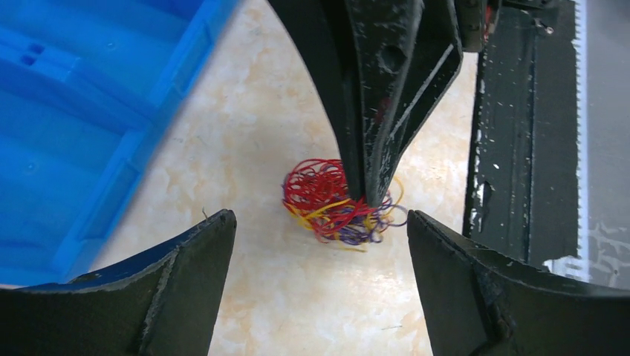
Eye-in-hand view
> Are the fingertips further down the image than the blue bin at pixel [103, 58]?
yes
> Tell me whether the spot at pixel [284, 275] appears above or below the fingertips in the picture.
below
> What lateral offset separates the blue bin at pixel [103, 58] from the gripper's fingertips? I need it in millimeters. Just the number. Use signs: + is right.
-239
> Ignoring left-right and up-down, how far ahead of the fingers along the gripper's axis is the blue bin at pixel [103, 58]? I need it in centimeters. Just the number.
24.4
